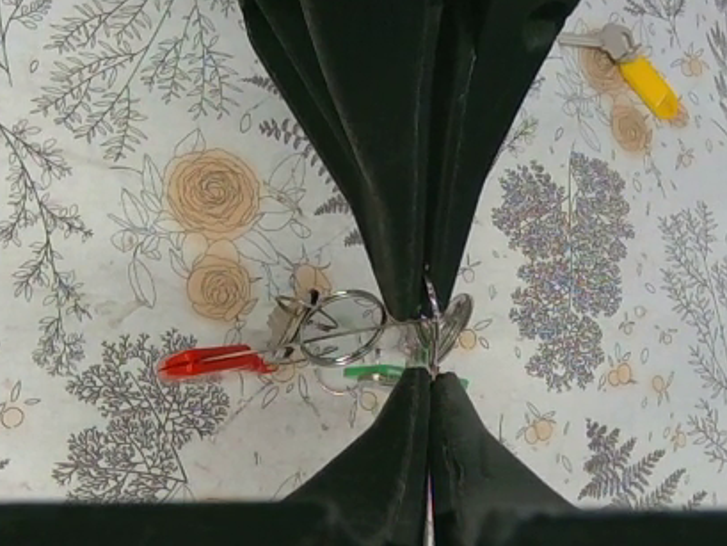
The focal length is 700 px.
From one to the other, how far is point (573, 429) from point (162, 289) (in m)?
0.21

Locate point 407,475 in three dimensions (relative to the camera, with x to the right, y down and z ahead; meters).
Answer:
(0.006, 0.026, 0.089)

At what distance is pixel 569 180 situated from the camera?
0.37 metres

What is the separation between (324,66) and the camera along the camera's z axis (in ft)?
0.35

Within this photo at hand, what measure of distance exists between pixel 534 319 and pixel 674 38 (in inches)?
8.21

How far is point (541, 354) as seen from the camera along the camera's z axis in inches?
13.58

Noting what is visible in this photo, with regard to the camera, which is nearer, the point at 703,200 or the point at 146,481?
the point at 146,481

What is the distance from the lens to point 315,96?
14.8 cm

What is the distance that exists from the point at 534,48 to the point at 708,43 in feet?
1.24

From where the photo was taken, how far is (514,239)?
1.153 feet

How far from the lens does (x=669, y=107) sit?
400 mm

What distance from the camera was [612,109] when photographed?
0.39m

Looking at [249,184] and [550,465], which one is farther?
[550,465]

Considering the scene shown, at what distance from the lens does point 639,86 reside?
39.2cm

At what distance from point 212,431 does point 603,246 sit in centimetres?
22.3

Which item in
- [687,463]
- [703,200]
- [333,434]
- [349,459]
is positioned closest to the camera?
[349,459]

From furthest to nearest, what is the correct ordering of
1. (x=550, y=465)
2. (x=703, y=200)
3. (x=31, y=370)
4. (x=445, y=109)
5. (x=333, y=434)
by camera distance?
(x=703, y=200) > (x=550, y=465) > (x=333, y=434) > (x=31, y=370) > (x=445, y=109)

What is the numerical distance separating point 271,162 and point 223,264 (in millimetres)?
51

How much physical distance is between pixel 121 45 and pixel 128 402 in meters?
0.15

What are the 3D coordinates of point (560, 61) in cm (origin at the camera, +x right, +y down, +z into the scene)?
(10.9, -11.7, 38.1)

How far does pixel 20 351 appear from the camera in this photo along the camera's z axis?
27.2 cm

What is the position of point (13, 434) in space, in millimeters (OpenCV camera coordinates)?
(-128, 60, 266)

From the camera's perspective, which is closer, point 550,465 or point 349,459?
point 349,459
